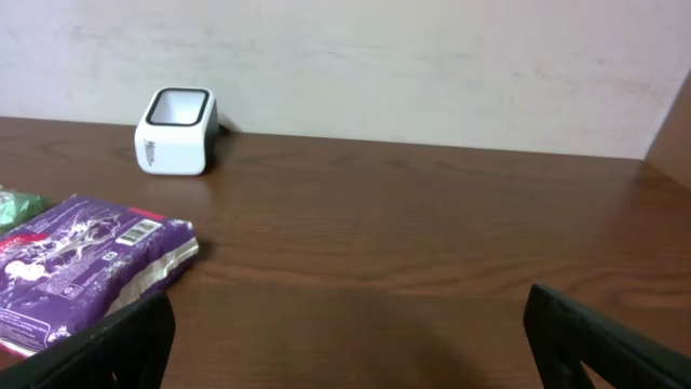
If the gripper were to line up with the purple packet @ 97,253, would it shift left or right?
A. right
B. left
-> B.
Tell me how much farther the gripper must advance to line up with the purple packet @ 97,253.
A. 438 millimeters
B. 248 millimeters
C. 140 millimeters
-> C.
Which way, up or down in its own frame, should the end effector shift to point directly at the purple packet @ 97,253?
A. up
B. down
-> B.
